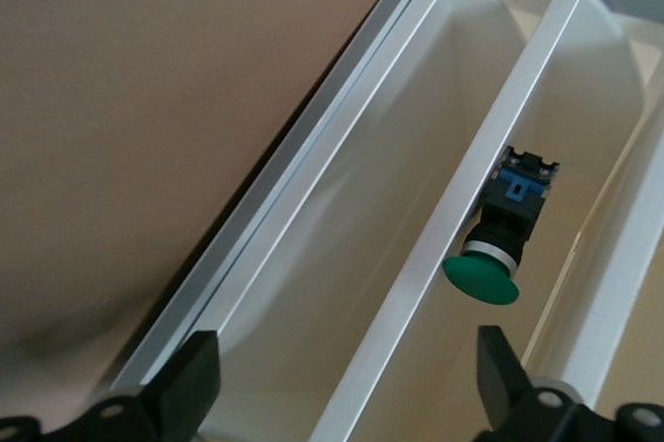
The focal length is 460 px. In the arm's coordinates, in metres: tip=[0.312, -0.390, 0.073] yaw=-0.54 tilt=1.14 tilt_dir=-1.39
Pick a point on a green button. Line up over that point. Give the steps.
Green button: at (498, 233)
Where the gripper would land: (350, 339)
Error right in the image ≈ 0.068 m
Error up in the image ≈ 0.003 m
Image right, in the arm's axes = (cos(yaw), sin(yaw)) = (cos(-0.54), sin(-0.54)) = (0.858, -0.514)
Image up, in the arm's axes = (-sin(yaw), cos(yaw)) = (0.514, 0.858)
Move = error right · image right + error up · image up = 0.068 · (0.858, -0.514) + 0.003 · (0.514, 0.858) = (0.060, -0.032) m
New position = tip + move = (0.312, -0.390) + (0.060, -0.032) = (0.372, -0.422) m
Length of the move = √(0.060² + (-0.032)²) = 0.068 m
Already lined up (within 0.02 m)? 0.068 ≥ 0.02, so no
